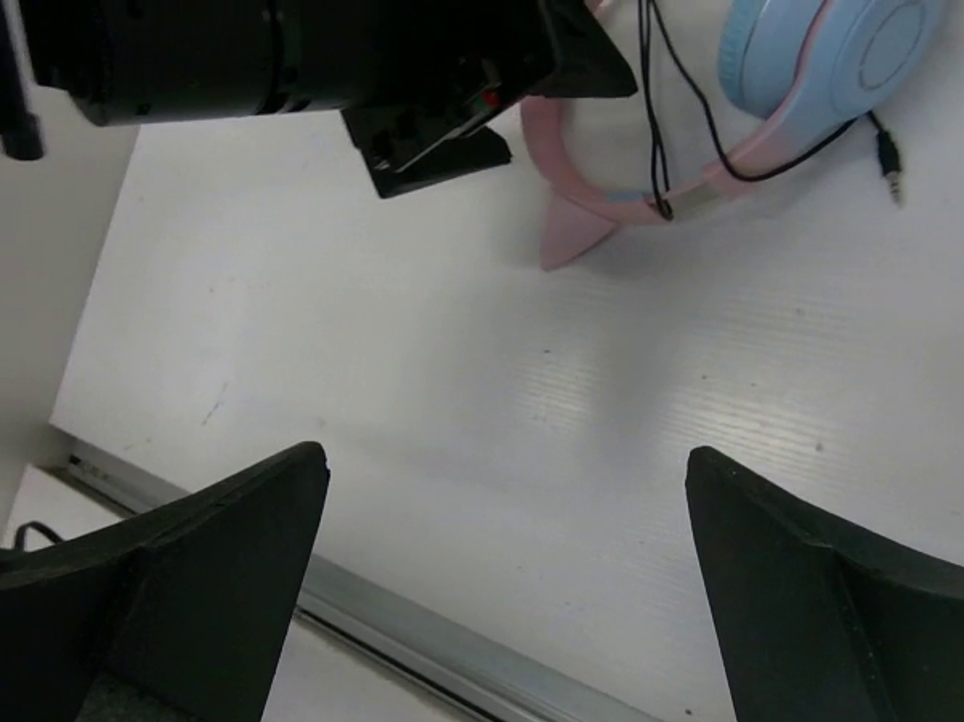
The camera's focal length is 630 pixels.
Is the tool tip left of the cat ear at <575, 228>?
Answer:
yes
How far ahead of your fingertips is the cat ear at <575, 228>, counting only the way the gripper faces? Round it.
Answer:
22 centimeters
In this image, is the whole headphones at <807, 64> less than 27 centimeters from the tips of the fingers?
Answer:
yes
